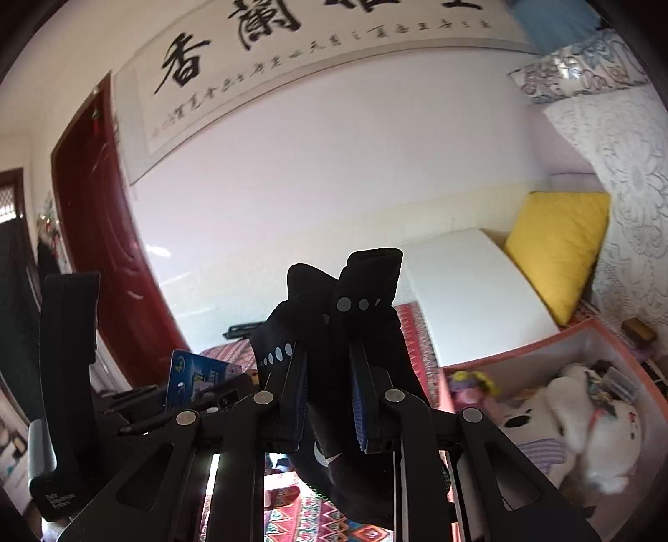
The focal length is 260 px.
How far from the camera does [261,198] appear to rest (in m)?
0.844

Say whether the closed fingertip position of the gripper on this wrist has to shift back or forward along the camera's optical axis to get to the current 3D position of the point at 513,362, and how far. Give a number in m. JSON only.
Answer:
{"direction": "forward", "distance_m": 0.175}

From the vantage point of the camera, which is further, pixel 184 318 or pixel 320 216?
pixel 184 318

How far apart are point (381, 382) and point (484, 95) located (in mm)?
991

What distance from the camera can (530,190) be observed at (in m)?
0.680

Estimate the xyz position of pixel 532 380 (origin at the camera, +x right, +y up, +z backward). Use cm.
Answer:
(35.1, -17.2, -31.3)

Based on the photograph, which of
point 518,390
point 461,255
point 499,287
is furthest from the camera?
point 461,255

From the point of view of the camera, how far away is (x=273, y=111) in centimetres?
72.6

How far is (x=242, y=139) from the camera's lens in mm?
773

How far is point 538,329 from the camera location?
0.424 meters

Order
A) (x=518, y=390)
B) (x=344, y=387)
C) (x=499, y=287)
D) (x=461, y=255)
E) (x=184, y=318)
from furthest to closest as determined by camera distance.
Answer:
(x=184, y=318)
(x=461, y=255)
(x=499, y=287)
(x=518, y=390)
(x=344, y=387)

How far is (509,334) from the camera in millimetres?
447

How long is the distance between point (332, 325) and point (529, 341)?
1.732 ft

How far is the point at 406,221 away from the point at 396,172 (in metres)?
0.165

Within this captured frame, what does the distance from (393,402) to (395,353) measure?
0.050m

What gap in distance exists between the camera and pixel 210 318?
1.061 metres

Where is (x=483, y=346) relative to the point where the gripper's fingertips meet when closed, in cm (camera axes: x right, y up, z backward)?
(32.3, -10.1, -32.8)

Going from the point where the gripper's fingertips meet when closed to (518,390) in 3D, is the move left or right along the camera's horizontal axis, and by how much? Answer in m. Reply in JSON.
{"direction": "right", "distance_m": 0.327}

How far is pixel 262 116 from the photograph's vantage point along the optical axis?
2.417 ft

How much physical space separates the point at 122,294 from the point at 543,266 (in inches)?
94.32

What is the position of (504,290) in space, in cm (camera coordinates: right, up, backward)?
(44.5, -2.5, -53.8)

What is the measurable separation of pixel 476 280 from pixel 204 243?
96.4cm

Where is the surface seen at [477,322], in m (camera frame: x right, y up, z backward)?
(0.334, -0.094, -0.503)

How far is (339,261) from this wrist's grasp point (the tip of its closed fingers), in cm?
76.7

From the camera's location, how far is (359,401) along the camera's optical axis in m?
0.078

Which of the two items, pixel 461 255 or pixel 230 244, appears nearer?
pixel 461 255

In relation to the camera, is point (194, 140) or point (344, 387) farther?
point (194, 140)
